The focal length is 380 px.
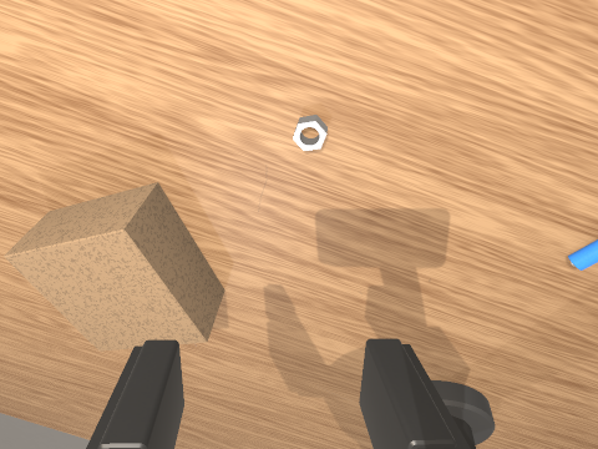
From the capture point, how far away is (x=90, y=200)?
0.259 metres

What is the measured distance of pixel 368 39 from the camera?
0.180m

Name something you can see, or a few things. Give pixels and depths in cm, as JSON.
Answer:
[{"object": "nut", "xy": [305, 141], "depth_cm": 21.0}, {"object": "box", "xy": [122, 270], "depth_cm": 22.5}]

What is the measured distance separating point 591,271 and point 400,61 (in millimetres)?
180

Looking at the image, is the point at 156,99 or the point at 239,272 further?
the point at 239,272

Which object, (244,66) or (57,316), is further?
(57,316)

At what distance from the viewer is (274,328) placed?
1.074 feet

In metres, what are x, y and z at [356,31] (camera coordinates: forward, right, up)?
(0.179, 0.026, 0.088)

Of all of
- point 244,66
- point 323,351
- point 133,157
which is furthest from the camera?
point 323,351

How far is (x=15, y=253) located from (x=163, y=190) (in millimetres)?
101

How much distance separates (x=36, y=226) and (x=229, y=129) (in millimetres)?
159

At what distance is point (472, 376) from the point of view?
0.335 meters

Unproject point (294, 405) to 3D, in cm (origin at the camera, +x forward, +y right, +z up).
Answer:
(40.8, -0.6, -19.2)

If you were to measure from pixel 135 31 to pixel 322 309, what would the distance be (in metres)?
0.226

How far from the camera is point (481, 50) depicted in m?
0.180

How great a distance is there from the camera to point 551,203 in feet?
0.739

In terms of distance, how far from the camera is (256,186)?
0.238m

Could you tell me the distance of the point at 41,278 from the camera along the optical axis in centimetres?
24.1
